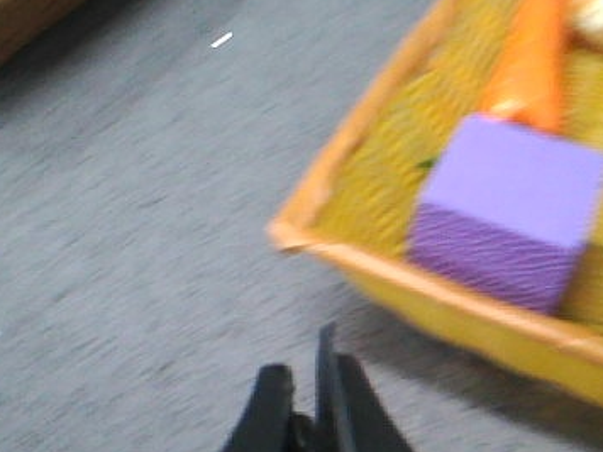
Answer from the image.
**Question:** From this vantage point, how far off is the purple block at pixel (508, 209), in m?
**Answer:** 0.31 metres.

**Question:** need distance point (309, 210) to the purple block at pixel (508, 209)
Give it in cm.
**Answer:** 7 centimetres.

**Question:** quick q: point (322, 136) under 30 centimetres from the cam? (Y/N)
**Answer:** N.

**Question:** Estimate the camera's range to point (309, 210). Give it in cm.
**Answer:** 32 centimetres.

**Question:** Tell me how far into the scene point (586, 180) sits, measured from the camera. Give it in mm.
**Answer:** 321 millimetres.

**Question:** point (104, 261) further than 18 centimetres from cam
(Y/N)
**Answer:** Y.

